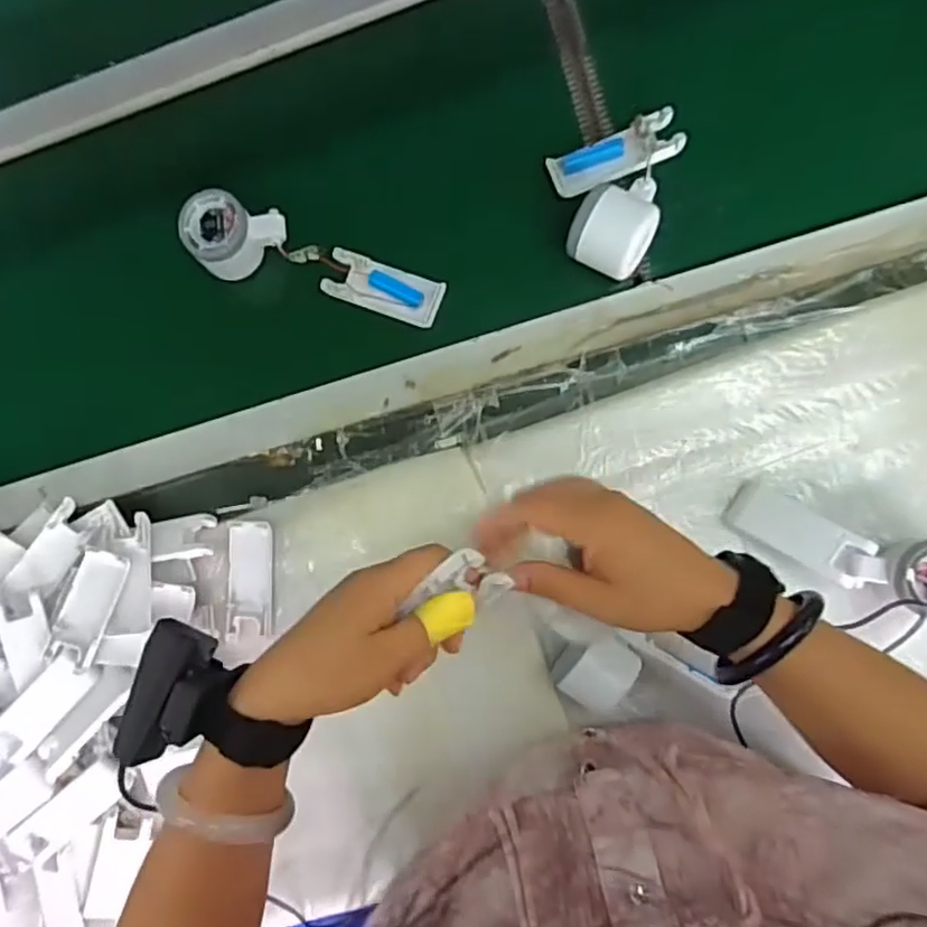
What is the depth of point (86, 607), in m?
0.582
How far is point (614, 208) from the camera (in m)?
0.535
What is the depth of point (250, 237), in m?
0.569
